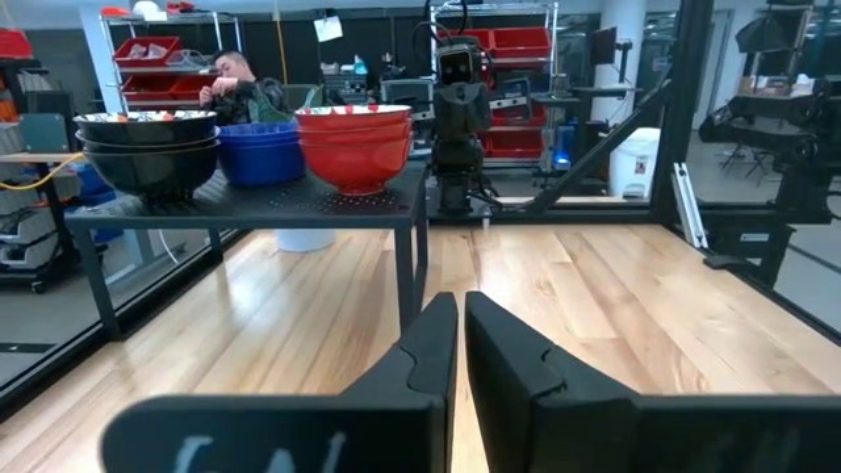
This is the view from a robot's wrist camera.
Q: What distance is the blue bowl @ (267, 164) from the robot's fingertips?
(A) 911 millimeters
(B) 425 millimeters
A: (B) 425 millimeters
